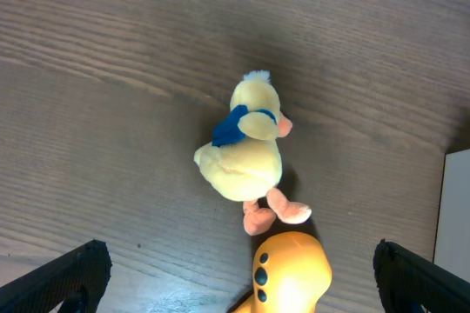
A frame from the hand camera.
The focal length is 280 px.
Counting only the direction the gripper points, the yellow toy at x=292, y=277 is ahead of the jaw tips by 84 millimetres.
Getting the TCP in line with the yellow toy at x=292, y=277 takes 42 millimetres to the right and 108 millimetres down.
